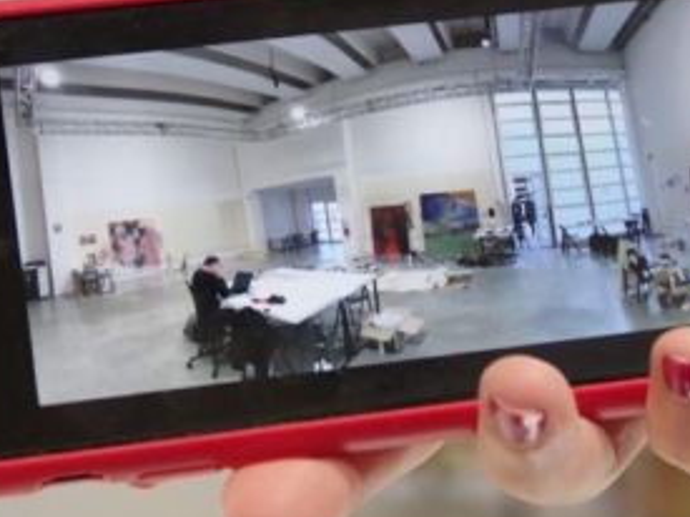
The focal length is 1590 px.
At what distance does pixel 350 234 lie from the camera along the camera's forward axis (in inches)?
21.4

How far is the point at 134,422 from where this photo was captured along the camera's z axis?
524 mm

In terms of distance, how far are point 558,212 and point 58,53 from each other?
0.18 meters

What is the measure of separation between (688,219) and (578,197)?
4 centimetres

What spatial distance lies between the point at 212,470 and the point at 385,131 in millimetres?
129

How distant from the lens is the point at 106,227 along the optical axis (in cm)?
53

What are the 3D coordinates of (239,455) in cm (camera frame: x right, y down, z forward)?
(-3, 6, 53)

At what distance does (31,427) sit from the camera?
52cm

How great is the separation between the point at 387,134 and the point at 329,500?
0.13 meters

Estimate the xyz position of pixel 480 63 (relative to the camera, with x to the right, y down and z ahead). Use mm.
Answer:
(47, -68, 555)

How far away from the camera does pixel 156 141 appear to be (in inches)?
21.1

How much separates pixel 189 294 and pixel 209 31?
0.09 m

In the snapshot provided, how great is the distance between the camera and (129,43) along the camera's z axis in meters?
0.54

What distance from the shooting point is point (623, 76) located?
1.82 feet

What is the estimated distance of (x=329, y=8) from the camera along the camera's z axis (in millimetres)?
551

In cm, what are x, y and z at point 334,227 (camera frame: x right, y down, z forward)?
(0, -1, 54)

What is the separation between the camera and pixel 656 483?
1691mm

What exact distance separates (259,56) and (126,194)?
2.6 inches
